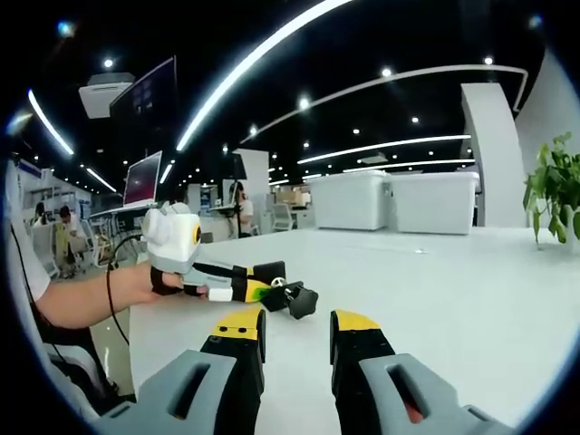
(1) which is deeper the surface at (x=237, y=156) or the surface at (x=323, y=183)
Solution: The surface at (x=237, y=156).
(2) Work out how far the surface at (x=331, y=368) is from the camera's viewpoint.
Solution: 12.1 centimeters.
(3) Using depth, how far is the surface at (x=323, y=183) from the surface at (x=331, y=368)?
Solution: 91.5 centimeters.
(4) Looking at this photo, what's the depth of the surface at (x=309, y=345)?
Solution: 15.6 centimeters.
